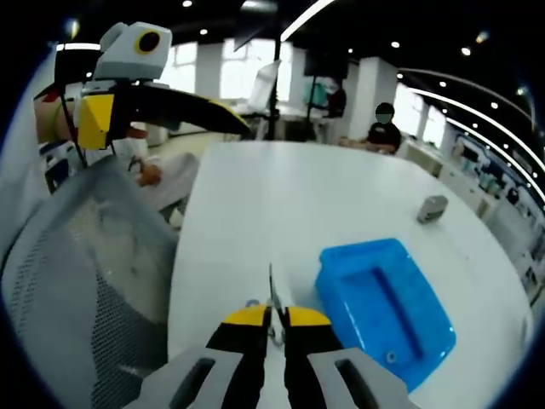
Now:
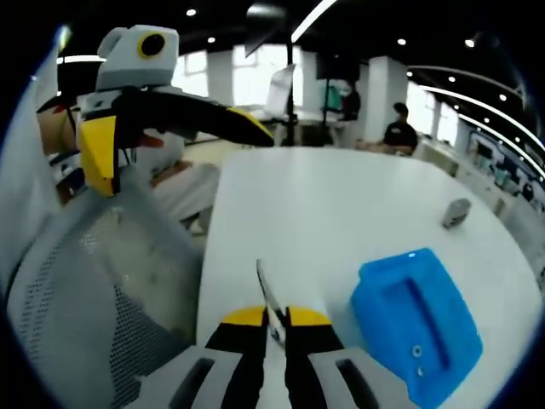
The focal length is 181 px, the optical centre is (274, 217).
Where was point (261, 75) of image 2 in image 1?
[248, 69]
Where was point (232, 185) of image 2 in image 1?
[210, 176]
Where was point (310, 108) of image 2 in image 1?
[296, 104]
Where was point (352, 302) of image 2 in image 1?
[316, 287]
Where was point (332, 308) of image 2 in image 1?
[298, 293]
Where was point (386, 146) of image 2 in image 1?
[369, 144]
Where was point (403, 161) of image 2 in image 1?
[384, 159]
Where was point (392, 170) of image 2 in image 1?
[372, 167]
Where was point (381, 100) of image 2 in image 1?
[368, 100]
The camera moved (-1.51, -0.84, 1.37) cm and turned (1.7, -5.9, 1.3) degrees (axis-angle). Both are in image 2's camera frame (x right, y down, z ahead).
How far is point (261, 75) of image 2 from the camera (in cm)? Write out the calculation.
Match in image 1: (248, 69)
Lens distortion: too large to triangulate
Depth by eye ~ 298.9 cm
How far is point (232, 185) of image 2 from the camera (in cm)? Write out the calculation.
Match in image 1: (210, 176)
Lens distortion: small
Without the rotation = (210, 176) rotated by (-1.7, 5.9, -1.3) degrees = (230, 184)
Disparity in x = 230 - 232 = -2 px, too small to triangulate
Depth by eye ~ 39.7 cm
